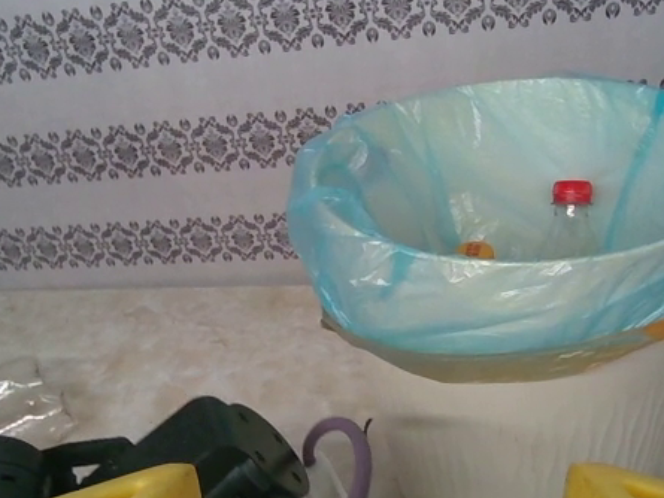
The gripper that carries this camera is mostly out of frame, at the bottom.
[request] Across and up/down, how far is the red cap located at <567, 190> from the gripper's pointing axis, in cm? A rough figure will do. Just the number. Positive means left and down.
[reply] [-15, 7]
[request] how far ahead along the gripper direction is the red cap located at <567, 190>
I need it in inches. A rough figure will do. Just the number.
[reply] 15
